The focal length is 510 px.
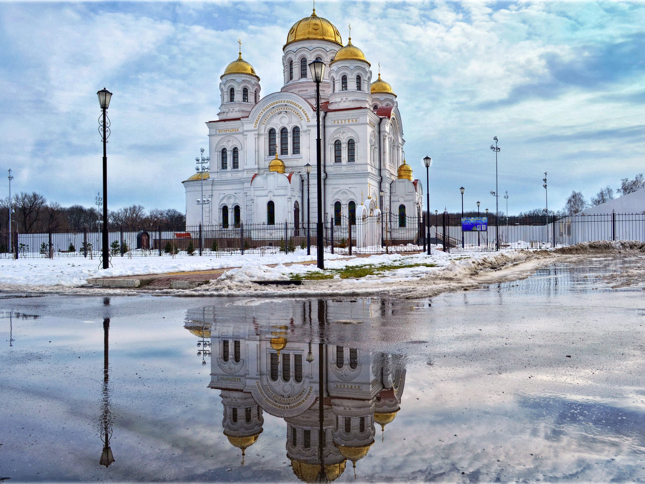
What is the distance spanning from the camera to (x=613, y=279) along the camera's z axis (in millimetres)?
12207

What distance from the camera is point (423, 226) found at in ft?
155

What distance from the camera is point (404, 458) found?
2709 mm

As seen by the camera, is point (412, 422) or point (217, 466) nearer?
point (217, 466)

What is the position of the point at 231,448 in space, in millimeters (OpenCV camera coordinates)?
(-512, 1153, 2885)

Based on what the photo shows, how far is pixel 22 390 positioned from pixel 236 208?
45805 mm

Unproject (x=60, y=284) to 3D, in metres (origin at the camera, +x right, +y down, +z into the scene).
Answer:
(-6.81, 1.11, 13.51)

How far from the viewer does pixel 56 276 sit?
46.5ft

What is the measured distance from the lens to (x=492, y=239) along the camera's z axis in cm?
6084

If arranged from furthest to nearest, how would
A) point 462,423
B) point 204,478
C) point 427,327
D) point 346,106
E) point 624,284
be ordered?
point 346,106 → point 624,284 → point 427,327 → point 462,423 → point 204,478

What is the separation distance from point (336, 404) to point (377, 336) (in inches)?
93.3

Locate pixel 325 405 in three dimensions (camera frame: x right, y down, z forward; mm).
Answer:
(24, 1128, 3536)

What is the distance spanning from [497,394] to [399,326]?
2.92m

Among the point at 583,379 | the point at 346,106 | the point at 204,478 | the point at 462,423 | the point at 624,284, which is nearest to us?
the point at 204,478

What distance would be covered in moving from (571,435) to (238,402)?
7.01ft

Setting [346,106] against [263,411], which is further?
[346,106]

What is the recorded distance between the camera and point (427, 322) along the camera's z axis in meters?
6.80

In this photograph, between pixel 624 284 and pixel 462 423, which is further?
pixel 624 284

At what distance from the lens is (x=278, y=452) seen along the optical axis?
2.82 metres

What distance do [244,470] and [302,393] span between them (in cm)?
121

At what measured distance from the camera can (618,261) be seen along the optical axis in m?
19.4

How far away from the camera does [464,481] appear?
8.08 ft

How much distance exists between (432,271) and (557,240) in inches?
1606
